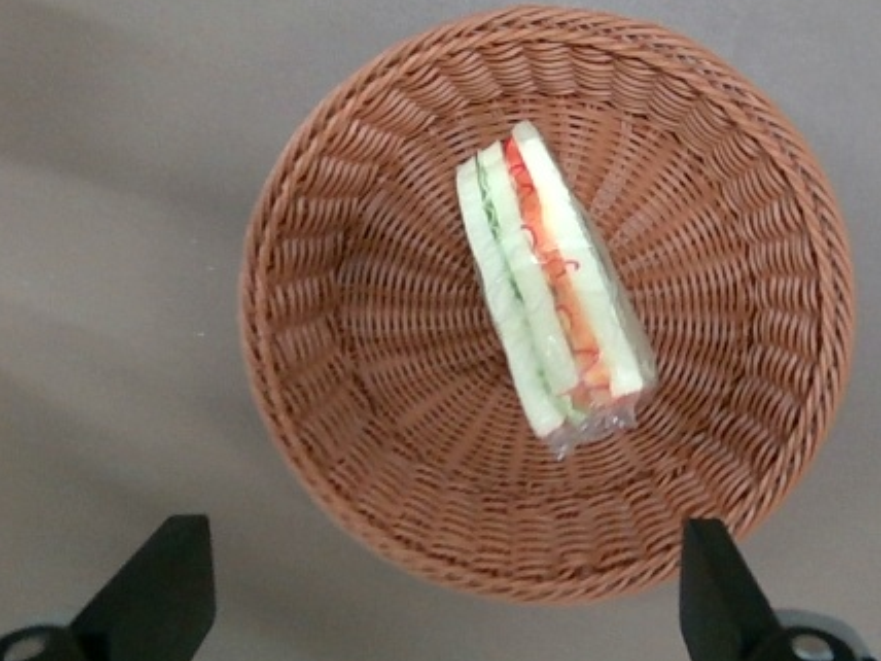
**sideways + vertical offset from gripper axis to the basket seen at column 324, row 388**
It's 3.4 in left and 2.0 in down.

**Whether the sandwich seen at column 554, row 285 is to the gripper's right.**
yes

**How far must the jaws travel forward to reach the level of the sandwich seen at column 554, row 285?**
I'd say 6.9 in.

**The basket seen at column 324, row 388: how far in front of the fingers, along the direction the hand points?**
Approximately 10.0 in.

